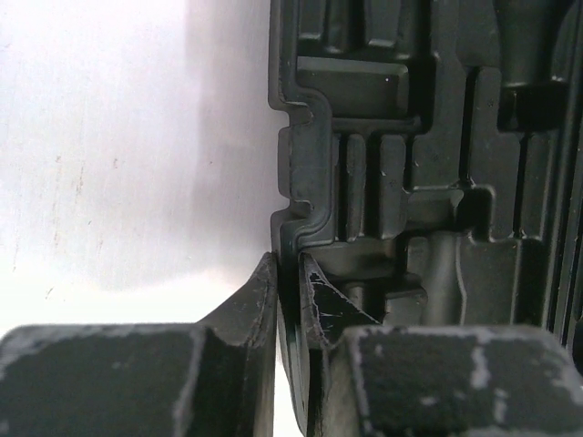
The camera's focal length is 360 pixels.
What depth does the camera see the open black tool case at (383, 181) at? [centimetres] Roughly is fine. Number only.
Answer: 14
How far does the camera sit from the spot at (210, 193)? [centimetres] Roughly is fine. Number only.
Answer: 15
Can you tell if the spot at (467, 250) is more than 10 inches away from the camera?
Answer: No
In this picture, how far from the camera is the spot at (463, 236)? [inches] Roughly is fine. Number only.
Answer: 7
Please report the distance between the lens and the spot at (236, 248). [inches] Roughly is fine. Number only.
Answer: 6
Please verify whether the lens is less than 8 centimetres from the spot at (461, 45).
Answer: No
